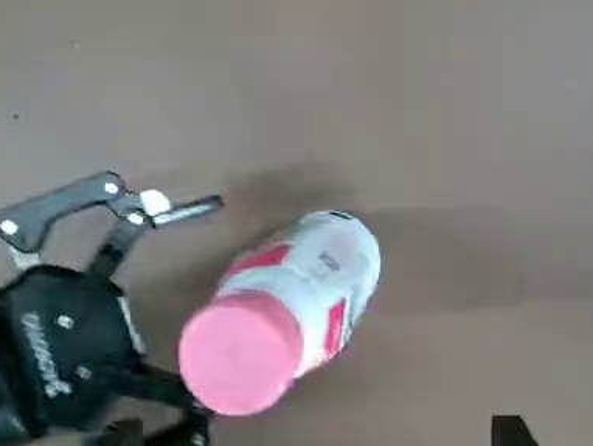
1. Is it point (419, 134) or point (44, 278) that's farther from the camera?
point (419, 134)
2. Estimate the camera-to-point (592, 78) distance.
34.6 cm
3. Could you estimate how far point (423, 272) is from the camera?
38.3 cm
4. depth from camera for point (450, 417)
39.0 cm
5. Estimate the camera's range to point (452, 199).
37.3 cm
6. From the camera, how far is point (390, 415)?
39.9 cm
